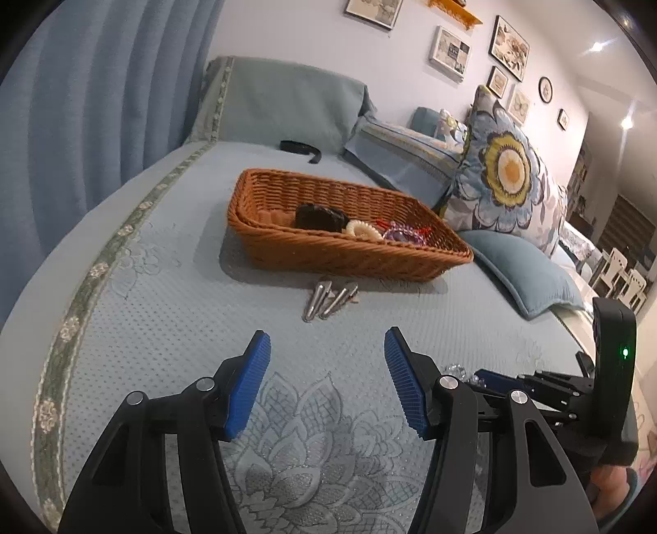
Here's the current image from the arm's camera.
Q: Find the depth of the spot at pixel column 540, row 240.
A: Around 0.573 m.
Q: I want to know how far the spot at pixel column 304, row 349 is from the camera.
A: It's roughly 0.193 m from the lens.
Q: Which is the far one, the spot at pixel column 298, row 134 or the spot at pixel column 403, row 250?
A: The spot at pixel column 298, row 134 is deeper.
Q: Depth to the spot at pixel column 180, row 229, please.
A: The camera is 0.285 m from the spot at pixel column 180, row 229.
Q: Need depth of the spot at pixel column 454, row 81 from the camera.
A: Around 1.171 m.
